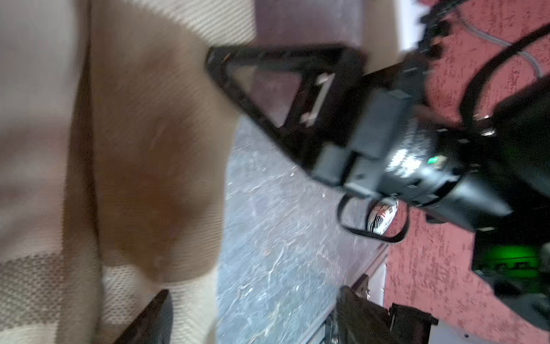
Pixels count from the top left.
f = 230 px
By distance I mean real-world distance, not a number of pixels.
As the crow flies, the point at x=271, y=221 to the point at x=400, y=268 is twenty-five inches.
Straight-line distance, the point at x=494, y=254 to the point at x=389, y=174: three inches.
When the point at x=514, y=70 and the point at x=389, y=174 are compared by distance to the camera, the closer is the point at x=389, y=174.
